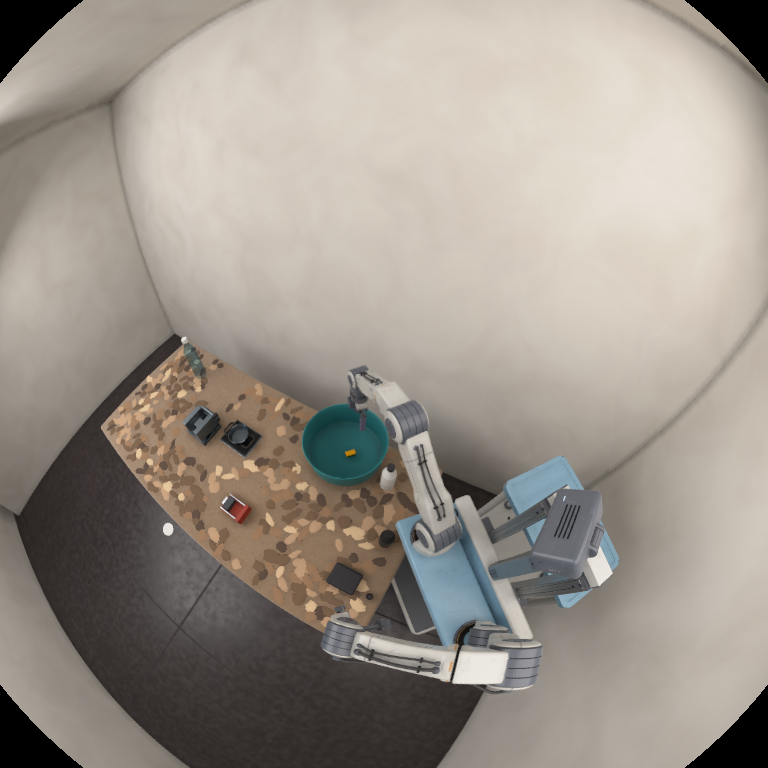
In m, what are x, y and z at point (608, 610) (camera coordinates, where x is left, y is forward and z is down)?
(-0.967, 0.725, 0.975)

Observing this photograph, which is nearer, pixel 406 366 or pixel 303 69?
pixel 303 69

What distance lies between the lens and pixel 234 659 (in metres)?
1.08

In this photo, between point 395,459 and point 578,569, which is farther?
point 395,459

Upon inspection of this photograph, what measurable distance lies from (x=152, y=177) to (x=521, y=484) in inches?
113.66

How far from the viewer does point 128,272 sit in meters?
1.98

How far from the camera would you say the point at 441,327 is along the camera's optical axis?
125.5 centimetres

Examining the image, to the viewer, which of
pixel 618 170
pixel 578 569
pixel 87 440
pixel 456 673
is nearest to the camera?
pixel 456 673

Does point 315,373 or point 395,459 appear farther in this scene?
point 315,373

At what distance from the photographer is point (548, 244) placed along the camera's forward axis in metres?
0.80

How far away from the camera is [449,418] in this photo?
5.415 ft

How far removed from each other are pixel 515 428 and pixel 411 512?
71.7 cm

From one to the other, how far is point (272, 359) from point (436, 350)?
1337 mm

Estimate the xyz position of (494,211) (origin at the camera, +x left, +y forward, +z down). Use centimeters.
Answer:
(-36.8, 81.4, -57.4)

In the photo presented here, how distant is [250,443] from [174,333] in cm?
261.3

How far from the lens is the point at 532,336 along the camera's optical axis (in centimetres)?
106.6

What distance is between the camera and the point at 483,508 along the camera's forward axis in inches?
41.08

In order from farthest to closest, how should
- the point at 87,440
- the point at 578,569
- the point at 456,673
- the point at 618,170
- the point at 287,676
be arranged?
1. the point at 87,440
2. the point at 287,676
3. the point at 618,170
4. the point at 578,569
5. the point at 456,673

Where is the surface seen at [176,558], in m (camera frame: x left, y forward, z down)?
(1.452, 1.438, 1.221)

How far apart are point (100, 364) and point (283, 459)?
2604 millimetres

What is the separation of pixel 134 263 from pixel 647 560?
424.9 cm

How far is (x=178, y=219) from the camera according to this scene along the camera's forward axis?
149.9 centimetres

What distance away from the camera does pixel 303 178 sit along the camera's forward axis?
1005mm
